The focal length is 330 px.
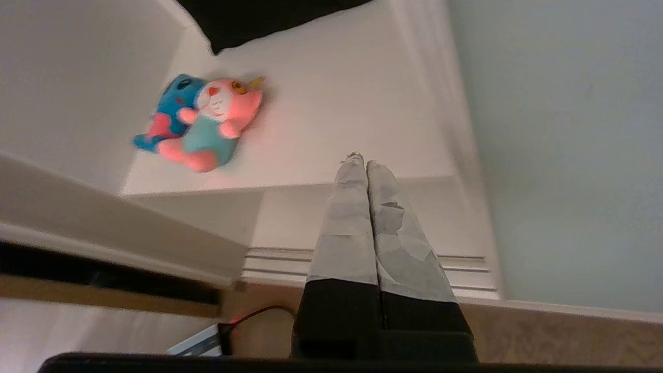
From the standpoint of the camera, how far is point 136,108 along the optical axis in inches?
29.44

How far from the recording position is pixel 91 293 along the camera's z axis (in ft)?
2.613

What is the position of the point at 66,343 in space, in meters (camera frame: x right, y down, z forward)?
(-1.157, 0.673, 1.437)

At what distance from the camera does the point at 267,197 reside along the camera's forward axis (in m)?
1.141

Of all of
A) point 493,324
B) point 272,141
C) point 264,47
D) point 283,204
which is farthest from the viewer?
point 283,204

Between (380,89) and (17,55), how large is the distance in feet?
2.054

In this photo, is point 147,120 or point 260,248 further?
point 260,248

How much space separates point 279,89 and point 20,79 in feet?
1.462

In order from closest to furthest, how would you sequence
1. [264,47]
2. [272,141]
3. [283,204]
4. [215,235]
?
[272,141] < [264,47] < [215,235] < [283,204]

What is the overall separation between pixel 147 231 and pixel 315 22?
2.022 feet

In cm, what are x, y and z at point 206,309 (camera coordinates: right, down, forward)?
(-42.0, 40.3, 110.5)

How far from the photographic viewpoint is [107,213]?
0.716 meters

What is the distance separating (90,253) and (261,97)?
0.520 m

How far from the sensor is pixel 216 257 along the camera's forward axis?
39.09 inches

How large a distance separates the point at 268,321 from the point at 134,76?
0.784m

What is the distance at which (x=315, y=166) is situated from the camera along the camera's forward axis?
1.664 ft

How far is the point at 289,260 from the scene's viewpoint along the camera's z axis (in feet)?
3.392

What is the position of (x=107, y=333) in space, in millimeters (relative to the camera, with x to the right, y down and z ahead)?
(-914, 590, 1341)

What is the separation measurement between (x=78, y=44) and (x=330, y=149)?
563 mm

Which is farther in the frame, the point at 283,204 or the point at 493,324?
the point at 283,204

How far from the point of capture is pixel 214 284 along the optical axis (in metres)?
1.175

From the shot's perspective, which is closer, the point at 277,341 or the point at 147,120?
the point at 147,120

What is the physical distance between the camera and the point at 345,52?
1.911ft
